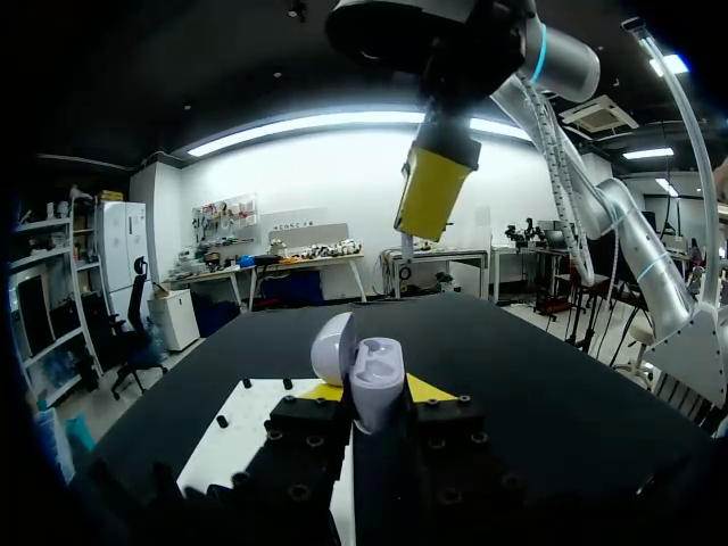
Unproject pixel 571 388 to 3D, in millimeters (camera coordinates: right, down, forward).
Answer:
(234, 125, 206)

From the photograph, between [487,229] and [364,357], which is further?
[487,229]

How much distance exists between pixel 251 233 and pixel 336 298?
4.792ft

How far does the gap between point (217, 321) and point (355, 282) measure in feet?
5.985

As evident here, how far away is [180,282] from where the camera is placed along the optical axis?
2254 mm

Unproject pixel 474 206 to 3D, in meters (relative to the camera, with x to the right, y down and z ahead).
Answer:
(1.312, -1.120, 3.051)

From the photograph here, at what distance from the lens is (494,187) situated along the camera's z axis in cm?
304.4

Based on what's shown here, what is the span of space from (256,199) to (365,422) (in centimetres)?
340.8

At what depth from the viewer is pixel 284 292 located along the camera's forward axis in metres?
2.653

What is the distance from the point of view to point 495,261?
2.744 meters

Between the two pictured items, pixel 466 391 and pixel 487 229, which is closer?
pixel 466 391

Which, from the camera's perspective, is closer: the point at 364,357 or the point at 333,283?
the point at 364,357

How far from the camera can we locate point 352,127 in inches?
110.02

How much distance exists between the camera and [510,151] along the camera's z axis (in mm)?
3006

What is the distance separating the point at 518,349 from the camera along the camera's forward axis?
326mm

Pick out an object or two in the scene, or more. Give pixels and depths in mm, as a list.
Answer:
- white earbud case (375, 371): 105 mm

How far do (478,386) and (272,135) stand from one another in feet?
12.173

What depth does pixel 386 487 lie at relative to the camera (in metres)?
0.138
